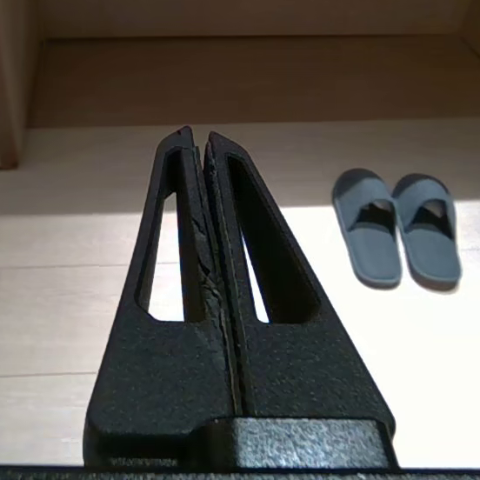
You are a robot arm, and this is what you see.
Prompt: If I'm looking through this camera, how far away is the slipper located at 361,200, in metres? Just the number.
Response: 0.999

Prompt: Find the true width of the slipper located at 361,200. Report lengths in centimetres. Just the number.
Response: 9.7

